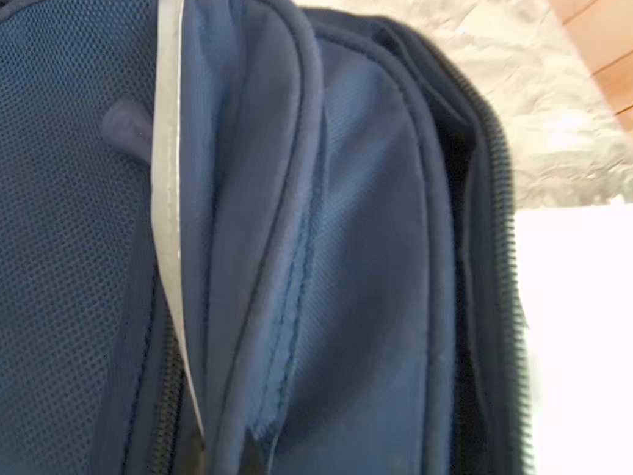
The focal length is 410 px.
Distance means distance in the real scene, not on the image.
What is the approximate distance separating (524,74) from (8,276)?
527 mm

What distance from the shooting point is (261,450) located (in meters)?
0.088

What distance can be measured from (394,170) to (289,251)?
0.032 m

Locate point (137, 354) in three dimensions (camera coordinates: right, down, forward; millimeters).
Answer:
(-41, 25, 89)

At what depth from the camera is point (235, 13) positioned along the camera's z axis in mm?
101

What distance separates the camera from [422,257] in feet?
0.307

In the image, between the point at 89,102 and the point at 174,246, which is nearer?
the point at 174,246

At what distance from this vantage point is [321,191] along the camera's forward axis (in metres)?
0.097

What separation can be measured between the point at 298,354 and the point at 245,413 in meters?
0.017

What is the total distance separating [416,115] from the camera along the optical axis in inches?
4.00

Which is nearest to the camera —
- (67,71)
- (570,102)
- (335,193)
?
(335,193)

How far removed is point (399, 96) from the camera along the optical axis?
104 mm

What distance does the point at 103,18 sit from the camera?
0.119 metres

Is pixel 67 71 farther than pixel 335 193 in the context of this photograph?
Yes

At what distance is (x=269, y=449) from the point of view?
0.083 meters

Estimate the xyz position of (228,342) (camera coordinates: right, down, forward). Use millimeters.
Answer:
(-18, 19, 79)

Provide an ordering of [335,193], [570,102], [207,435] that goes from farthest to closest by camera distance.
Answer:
[570,102] → [335,193] → [207,435]

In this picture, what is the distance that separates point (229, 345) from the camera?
0.260 feet

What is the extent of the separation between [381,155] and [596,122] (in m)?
0.523

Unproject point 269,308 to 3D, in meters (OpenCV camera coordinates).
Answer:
(-0.010, 0.013, 0.080)

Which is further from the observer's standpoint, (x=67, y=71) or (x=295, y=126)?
(x=67, y=71)

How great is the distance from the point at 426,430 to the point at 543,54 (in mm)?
538
